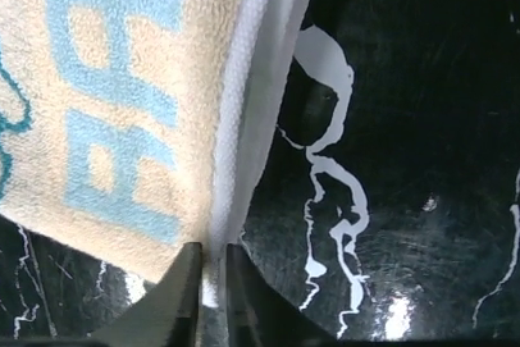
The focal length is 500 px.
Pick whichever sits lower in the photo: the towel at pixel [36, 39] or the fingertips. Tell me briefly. In the photo, the fingertips appear lower than the towel at pixel [36, 39].
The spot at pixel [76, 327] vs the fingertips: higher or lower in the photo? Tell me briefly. In the photo, the spot at pixel [76, 327] appears lower than the fingertips.
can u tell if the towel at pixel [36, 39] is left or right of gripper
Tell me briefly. Left for the towel.
